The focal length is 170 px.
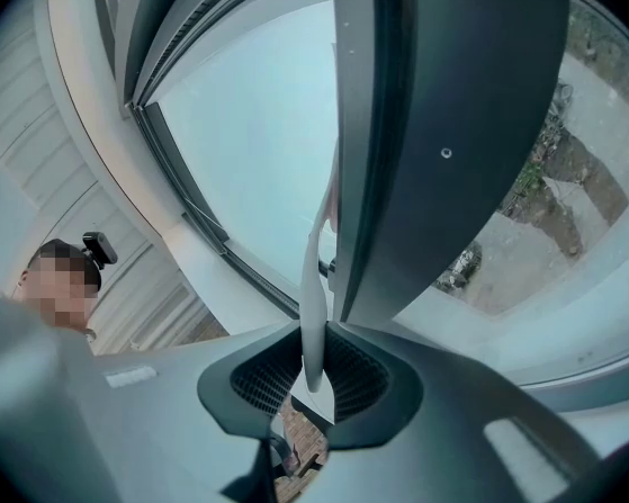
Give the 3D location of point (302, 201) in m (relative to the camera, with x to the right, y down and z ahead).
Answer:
(-0.020, -0.081, 0.271)

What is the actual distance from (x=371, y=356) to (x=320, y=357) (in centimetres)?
4.6

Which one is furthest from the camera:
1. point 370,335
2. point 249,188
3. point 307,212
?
point 249,188

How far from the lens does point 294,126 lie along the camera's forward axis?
0.171 m

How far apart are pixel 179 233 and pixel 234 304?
847 mm

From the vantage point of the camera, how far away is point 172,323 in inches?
56.77

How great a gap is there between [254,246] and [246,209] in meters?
0.287

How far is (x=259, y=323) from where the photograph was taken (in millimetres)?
742

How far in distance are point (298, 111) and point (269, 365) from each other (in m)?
0.222

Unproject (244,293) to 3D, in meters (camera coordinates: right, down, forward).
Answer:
(-0.359, 0.217, 0.838)

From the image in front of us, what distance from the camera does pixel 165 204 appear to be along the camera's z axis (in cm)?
110.0

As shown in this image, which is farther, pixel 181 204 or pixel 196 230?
pixel 196 230

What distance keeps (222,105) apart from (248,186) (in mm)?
176

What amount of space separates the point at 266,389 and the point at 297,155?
23.4cm

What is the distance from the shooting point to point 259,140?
222 mm

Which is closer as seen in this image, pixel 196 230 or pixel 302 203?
pixel 302 203

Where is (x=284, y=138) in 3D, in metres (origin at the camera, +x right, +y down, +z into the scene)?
(-0.040, -0.146, 0.194)

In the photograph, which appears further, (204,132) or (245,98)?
(204,132)

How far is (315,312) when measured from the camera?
0.338ft

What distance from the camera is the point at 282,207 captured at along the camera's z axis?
32.3cm

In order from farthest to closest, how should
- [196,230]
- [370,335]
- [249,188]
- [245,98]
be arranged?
[196,230], [249,188], [245,98], [370,335]

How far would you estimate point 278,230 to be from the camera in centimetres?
41.9

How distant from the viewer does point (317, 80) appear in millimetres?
116
